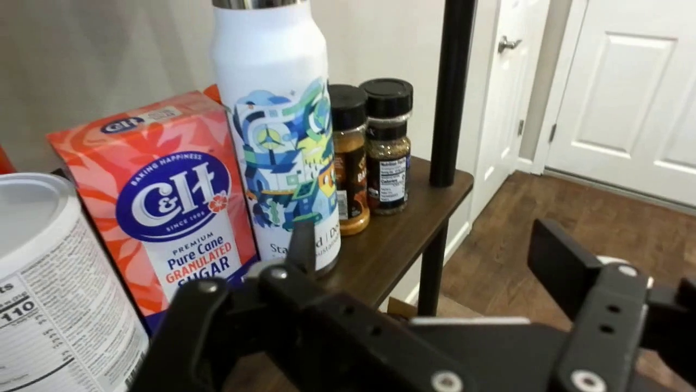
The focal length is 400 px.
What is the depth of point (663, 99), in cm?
199.3
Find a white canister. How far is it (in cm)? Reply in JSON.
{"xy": [73, 336], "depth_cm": 22.3}
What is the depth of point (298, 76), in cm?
24.9
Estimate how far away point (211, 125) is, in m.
0.263
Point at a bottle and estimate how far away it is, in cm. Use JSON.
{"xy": [269, 42], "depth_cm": 23.5}
